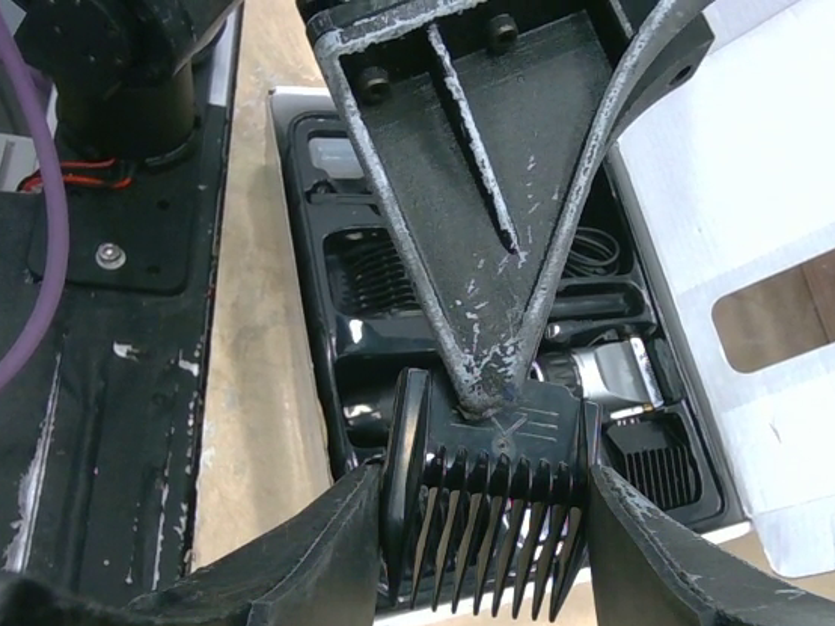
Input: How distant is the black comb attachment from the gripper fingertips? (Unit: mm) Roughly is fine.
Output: 5 millimetres
